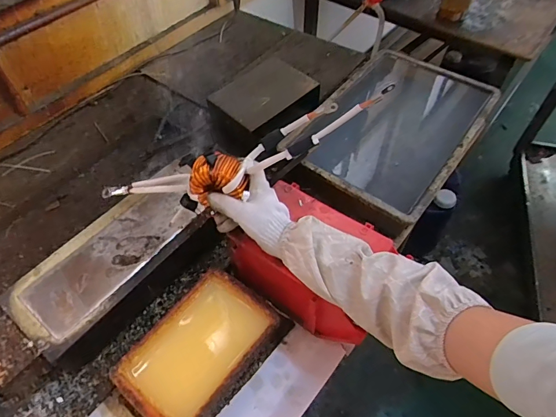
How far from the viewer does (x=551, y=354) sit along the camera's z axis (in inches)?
10.59

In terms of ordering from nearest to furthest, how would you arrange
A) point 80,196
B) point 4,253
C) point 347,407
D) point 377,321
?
point 377,321
point 4,253
point 80,196
point 347,407

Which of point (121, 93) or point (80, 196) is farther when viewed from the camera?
point (121, 93)

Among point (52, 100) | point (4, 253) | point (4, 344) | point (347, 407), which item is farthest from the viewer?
point (347, 407)

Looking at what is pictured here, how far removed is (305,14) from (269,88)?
83.9 centimetres

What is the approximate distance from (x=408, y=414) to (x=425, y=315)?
0.960 m

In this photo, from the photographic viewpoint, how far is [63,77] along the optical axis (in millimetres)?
896

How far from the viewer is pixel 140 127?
864mm

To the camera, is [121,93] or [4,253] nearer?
[4,253]

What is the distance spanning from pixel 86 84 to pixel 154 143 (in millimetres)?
286

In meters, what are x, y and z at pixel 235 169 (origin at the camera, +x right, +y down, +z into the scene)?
(-0.059, -0.053, 0.536)

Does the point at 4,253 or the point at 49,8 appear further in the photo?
the point at 49,8

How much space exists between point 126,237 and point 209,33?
0.766m

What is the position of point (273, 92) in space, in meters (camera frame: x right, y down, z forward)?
(-0.010, -0.259, 0.869)

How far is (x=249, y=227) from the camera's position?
0.513 meters

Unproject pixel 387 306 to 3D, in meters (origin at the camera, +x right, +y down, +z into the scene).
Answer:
(0.123, 0.110, 0.437)

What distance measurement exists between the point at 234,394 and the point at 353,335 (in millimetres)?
184

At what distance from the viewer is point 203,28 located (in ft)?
3.729

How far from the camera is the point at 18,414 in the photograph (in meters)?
0.527

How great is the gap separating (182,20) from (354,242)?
90.8 centimetres

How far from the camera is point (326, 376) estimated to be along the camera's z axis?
21.40 inches

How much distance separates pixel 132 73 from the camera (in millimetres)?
1010

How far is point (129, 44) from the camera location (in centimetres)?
99.6
